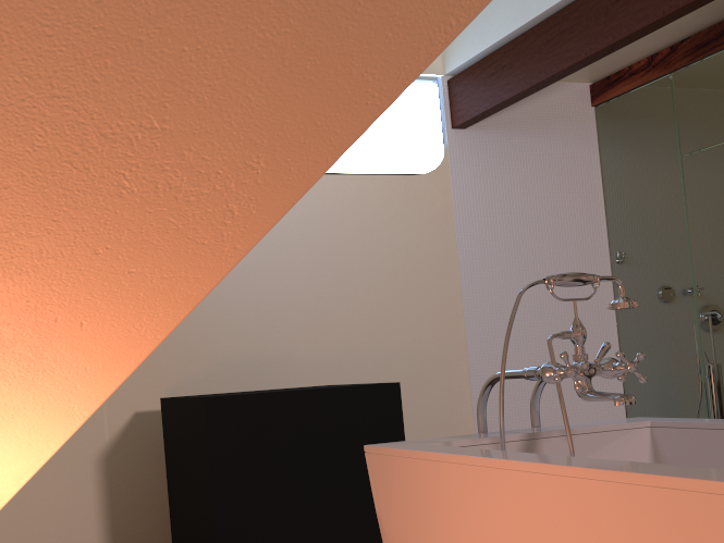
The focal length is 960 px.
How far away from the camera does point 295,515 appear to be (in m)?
3.87

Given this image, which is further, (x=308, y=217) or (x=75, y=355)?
(x=308, y=217)

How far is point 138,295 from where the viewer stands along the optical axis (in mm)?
1217

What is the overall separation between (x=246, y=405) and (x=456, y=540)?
2.08 metres

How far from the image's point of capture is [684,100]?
18.1ft

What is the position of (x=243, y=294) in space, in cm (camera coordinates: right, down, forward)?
(-63, 12, 507)

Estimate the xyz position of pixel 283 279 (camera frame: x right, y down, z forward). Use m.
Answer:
(-0.42, 0.04, 5.17)

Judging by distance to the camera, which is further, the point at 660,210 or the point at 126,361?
the point at 660,210

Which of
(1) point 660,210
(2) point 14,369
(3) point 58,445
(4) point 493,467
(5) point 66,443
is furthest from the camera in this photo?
(1) point 660,210

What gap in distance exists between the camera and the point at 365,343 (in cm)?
532

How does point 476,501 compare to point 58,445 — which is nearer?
point 58,445

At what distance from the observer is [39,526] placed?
4495 mm

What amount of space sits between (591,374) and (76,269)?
1326 mm

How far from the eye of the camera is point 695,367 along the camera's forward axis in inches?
214

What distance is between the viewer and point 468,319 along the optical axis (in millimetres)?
5605

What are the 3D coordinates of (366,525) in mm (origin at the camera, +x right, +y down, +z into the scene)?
(19, 1065, 3993)

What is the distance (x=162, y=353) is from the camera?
484 centimetres

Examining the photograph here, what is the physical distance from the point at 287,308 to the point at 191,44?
4268mm

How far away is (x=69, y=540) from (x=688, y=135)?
3.92 metres

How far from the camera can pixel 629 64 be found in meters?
5.93

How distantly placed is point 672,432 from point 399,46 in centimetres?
163

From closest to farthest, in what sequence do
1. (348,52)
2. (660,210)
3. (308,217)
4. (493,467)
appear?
(348,52) → (493,467) → (308,217) → (660,210)

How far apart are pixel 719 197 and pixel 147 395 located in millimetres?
3175
